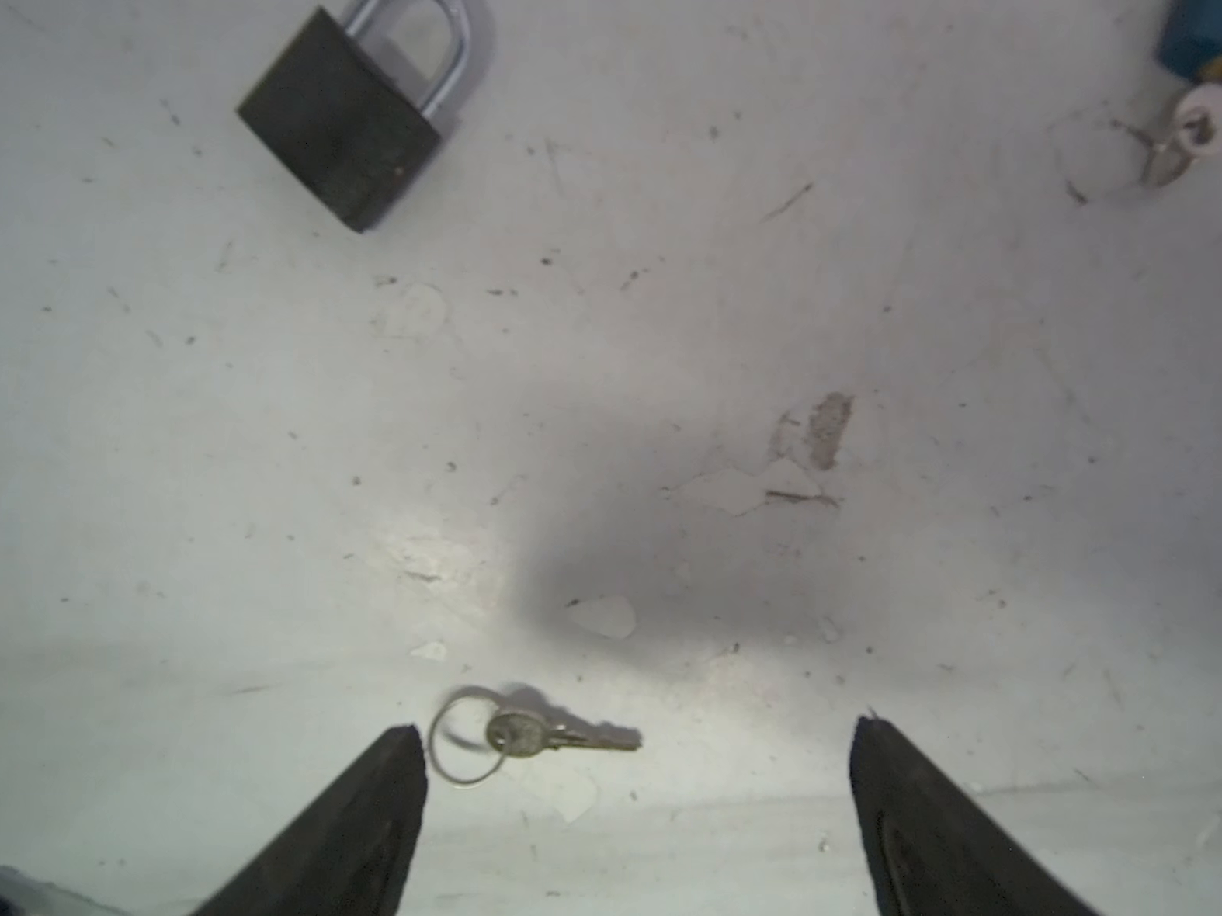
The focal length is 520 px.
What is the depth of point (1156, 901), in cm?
14.2
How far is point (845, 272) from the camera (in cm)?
12.4
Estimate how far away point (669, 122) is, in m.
0.120
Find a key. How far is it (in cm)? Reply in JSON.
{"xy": [519, 732], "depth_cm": 13.8}
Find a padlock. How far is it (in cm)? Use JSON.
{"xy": [354, 140], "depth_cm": 11.1}
